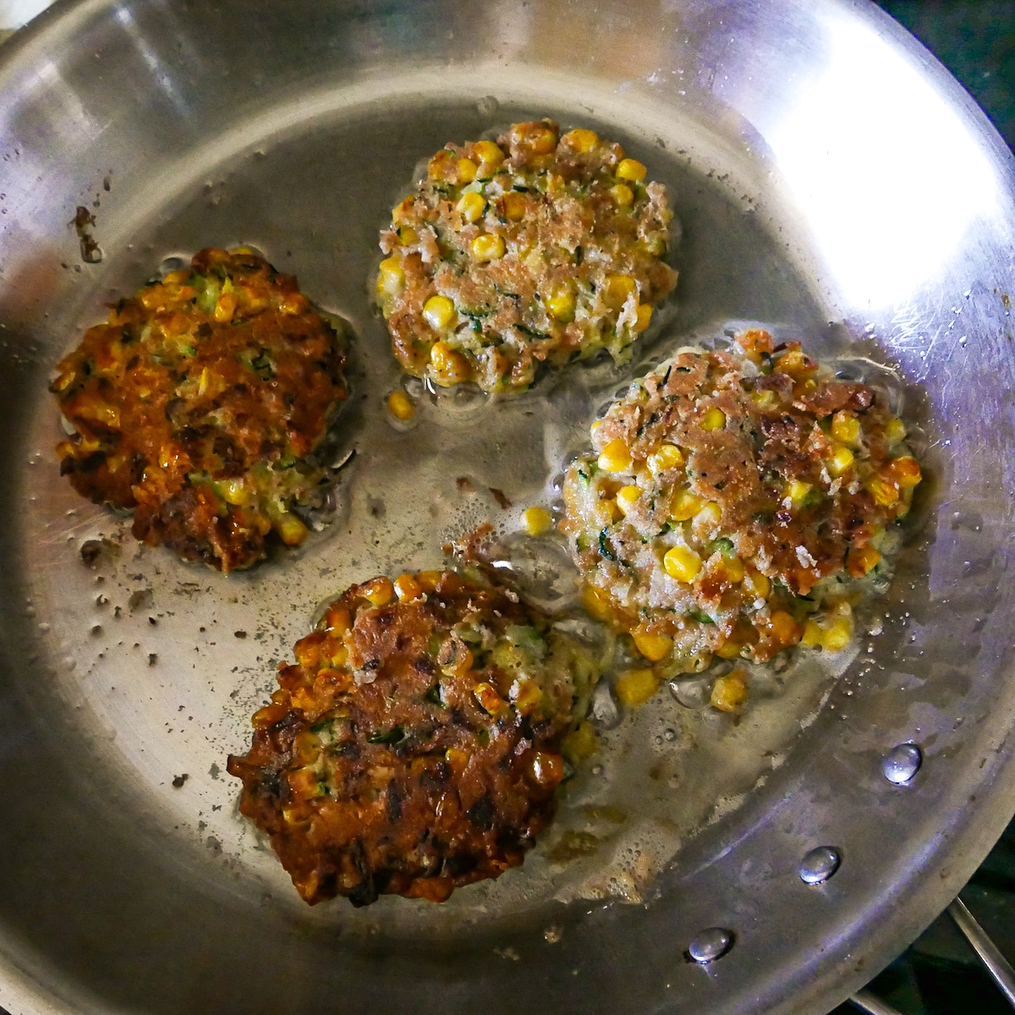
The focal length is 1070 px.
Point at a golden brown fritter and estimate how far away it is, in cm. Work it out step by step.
Position in the image: (414, 739)
Endpoints: (283, 864), (539, 614)
Apparent span = √((539 − 283)² + (864 − 614)²) = 358 px
Real span ≈ 8.3 cm
Distance from the camera = focal length × real span / apparent span = 1070 × 8.3 / 358 = 24.8 cm
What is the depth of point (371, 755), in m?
0.246
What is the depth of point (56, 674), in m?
0.284
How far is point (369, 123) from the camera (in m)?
0.307
